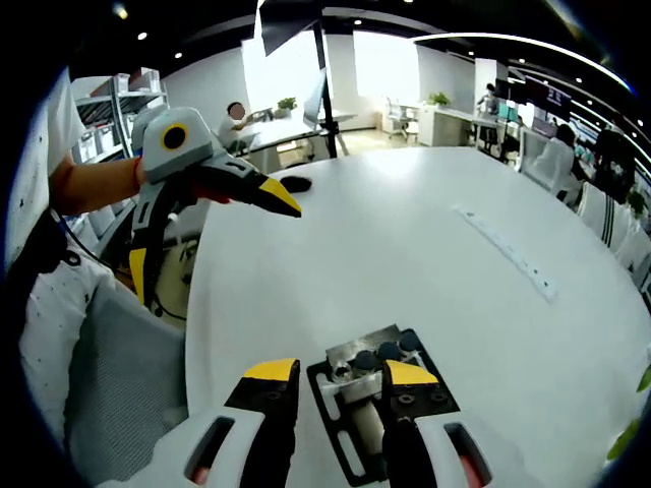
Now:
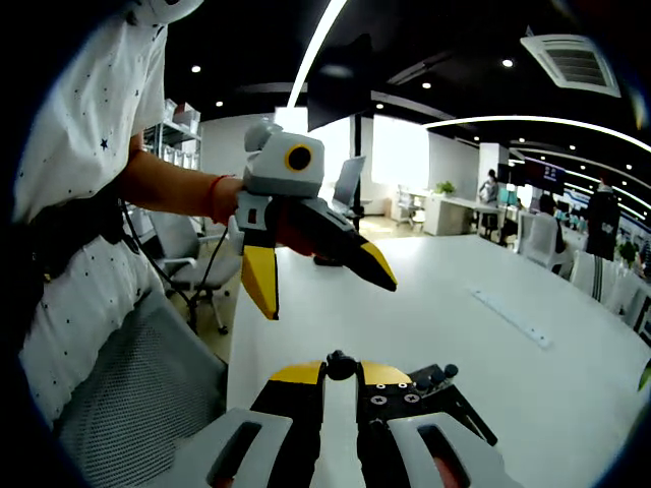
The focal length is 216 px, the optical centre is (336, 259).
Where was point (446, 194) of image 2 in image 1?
[439, 106]
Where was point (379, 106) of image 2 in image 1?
[357, 22]
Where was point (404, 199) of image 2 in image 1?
[395, 111]
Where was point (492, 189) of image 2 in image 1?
[491, 103]
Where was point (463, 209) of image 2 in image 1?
[459, 121]
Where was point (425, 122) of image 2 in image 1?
[412, 35]
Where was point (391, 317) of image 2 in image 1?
[356, 252]
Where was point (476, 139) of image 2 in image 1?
[471, 54]
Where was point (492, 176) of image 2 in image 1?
[491, 90]
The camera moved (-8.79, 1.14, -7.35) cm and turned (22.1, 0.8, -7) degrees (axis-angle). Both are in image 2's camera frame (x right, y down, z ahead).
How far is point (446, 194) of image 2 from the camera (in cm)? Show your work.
Match in image 1: (439, 106)
Lens distortion: too large to triangulate
Estimated depth ≈ 385.0 cm
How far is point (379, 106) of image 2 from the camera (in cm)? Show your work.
Match in image 1: (357, 22)
Lens distortion: too large to triangulate
Estimated depth ≈ 380.5 cm
